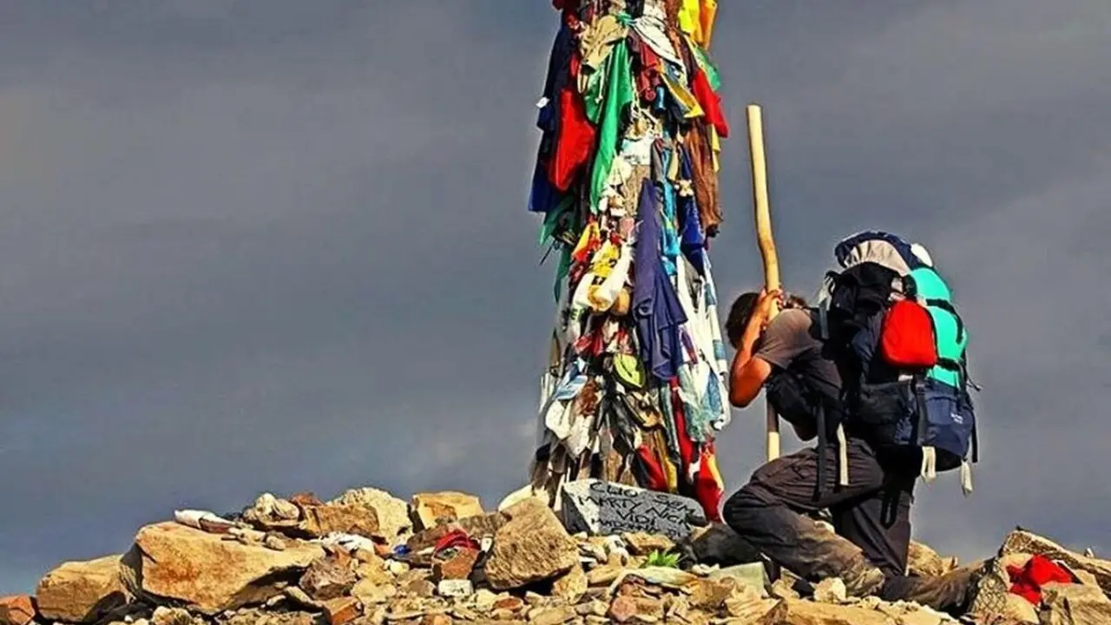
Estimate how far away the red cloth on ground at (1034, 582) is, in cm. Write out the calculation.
Edge pixels: (1010, 592), (1059, 563)
True span ≈ 28.7 cm
Span in the image = sqrt((1059 - 1010)^2 + (592 - 563)^2) = 57 px
Focal length ≈ 1900 px
Depth = focal length * true span / span in the image = 1900 * 28.7 / 57 = 956.7 cm
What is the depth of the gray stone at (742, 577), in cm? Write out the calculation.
Edge pixels: (710, 572), (769, 584)
True span ≈ 30.4 cm
Span in the image = sqrt((769 - 710)^2 + (584 - 572)^2) = 60 px
Depth = focal length * true span / span in the image = 1900 * 30.4 / 60 = 962.7 cm
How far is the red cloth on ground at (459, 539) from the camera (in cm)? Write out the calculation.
Edge pixels: (433, 549), (480, 545)
True span ≈ 26.0 cm
Span in the image = sqrt((480 - 433)^2 + (549 - 545)^2) = 47 px
Depth = focal length * true span / span in the image = 1900 * 26.0 / 47 = 1051.1 cm
